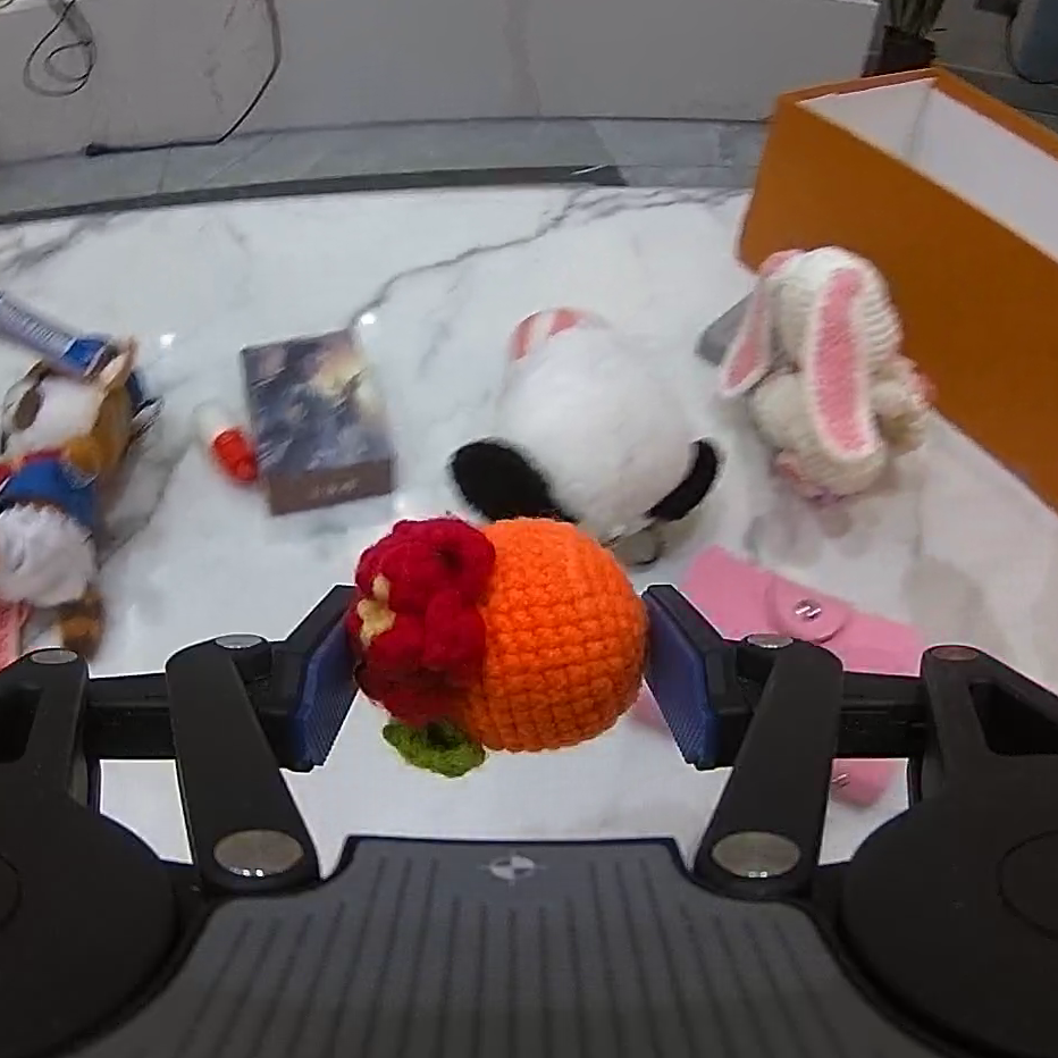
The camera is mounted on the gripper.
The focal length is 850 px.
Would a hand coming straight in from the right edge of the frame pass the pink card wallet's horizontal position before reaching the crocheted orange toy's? yes
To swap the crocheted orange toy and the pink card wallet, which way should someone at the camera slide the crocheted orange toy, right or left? right
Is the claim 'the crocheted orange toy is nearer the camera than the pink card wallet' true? yes
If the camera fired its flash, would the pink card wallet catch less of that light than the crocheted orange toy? yes
